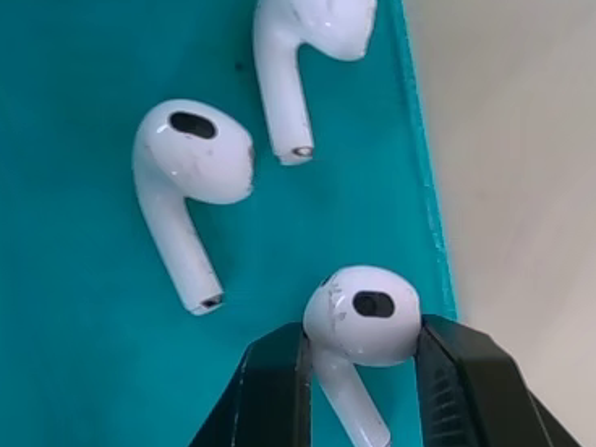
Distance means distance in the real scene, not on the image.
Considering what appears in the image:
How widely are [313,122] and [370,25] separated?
2.1cm

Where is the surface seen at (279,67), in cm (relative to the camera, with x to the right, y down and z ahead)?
(-0.3, -2.6, 11.3)

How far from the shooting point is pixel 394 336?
9.2 cm

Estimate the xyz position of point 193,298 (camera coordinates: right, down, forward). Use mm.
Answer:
(-18, 13, 113)

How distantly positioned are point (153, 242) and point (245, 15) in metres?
0.044

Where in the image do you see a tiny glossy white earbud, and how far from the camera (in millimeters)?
(361, 323), 93 millimeters

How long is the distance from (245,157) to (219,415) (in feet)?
0.159

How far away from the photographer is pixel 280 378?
7.4 centimetres

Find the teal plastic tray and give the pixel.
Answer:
(17, 387)

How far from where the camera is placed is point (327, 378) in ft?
0.328

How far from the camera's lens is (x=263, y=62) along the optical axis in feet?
0.371

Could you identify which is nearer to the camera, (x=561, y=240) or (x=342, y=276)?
(x=342, y=276)

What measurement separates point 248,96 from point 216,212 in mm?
22

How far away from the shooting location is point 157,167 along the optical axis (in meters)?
0.105

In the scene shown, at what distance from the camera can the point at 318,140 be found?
0.122 metres

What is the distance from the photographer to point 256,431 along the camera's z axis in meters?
0.066

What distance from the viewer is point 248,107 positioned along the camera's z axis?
4.77 inches
